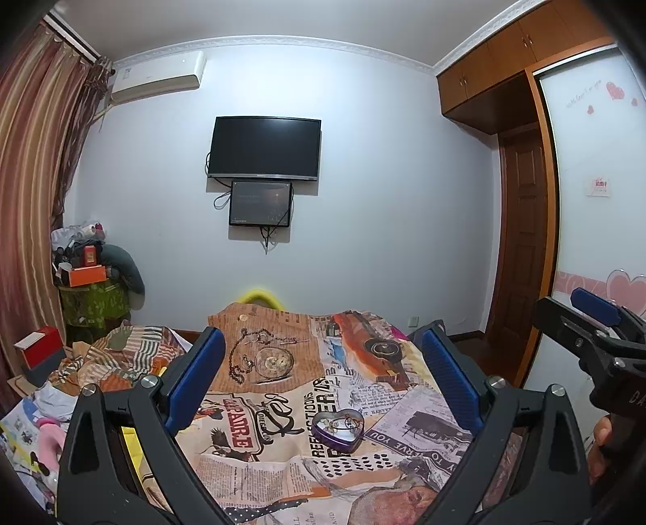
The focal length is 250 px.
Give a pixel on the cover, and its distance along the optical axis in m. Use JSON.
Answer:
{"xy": [275, 362], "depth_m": 0.753}

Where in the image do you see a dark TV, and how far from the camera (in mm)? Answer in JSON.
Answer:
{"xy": [265, 148], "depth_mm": 1460}

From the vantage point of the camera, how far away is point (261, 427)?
404 mm

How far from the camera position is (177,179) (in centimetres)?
144.3

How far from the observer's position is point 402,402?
0.487 meters

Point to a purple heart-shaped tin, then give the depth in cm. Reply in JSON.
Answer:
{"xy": [338, 431], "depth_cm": 38.0}

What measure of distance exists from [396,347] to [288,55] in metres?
2.099

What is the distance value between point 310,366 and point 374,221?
1248 mm

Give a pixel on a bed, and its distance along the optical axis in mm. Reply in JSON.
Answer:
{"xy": [404, 428], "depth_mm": 396}

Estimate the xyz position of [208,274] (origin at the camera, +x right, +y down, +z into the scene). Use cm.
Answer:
(-78.6, 9.7, 157.0)

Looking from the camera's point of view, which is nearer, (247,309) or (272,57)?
(247,309)

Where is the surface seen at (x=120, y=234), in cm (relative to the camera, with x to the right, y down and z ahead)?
(-152.3, -19.3, 139.0)

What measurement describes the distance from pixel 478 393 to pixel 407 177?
6.201 feet

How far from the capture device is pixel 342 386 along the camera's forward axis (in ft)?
2.014

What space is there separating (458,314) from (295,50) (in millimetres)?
2682

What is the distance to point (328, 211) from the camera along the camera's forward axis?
1664 mm

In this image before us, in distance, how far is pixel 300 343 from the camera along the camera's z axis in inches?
32.99

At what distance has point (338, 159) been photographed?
5.342 feet

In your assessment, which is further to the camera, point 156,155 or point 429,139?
point 429,139

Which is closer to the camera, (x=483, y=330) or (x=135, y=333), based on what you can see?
(x=135, y=333)

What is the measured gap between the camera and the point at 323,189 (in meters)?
1.638
